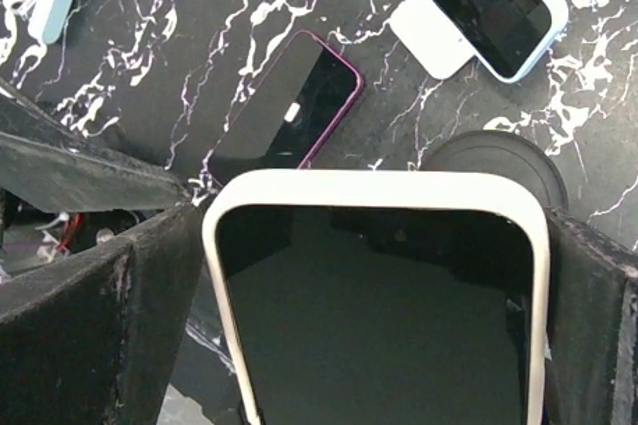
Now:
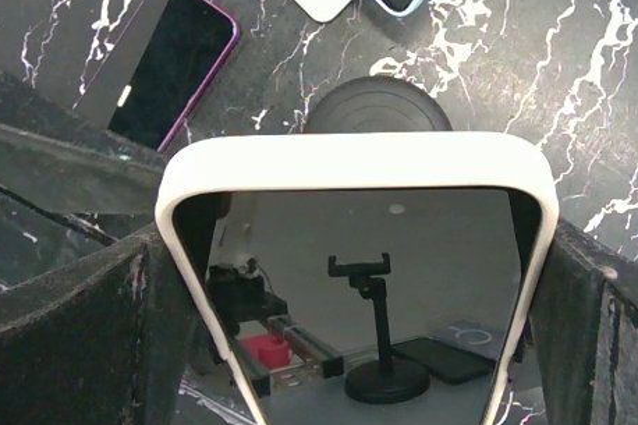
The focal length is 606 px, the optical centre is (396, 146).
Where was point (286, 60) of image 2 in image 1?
[404, 113]
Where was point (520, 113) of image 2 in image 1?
[636, 184]
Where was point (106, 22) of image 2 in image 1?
[250, 69]
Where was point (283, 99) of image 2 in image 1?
[398, 150]
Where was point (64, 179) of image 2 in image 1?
moved
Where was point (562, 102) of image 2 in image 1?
out of view
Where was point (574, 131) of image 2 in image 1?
out of view
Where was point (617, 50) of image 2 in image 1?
out of view
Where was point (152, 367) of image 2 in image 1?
on the gripper
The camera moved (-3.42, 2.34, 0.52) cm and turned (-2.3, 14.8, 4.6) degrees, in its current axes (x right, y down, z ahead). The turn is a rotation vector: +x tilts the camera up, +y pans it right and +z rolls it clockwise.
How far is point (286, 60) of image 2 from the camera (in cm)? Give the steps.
Match in image 1: (404, 113)
Lens distortion: small
Corrected for the turn = (404, 113) rotated by (2.3, -14.8, -4.6) degrees = (241, 93)
Disparity in x = 241 - 286 = -45 px
Pixels from centre = 241 - 396 = -155 px
Depth = (focal length × move right - pixels from centre × move ahead) / disparity = (606 × (-3.42) - (-155) × 0.52) / (-45) = (-2072.52 - (-80.6)) / (-45) = -1991.92 / (-45) = 44.3 cm
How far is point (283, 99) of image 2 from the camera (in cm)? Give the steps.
Match in image 1: (398, 150)
Lens distortion: small
Corrected for the turn = (398, 150) rotated by (2.3, -14.8, -4.6) degrees = (237, 132)
Disparity in x = 237 - 283 = -46 px
Pixels from centre = 237 - 396 = -159 px
Depth = (focal length × move right - pixels from centre × move ahead) / disparity = (606 × (-3.42) - (-159) × 0.52) / (-46) = (-2072.52 - (-82.68)) / (-46) = -1989.84 / (-46) = 43.3 cm
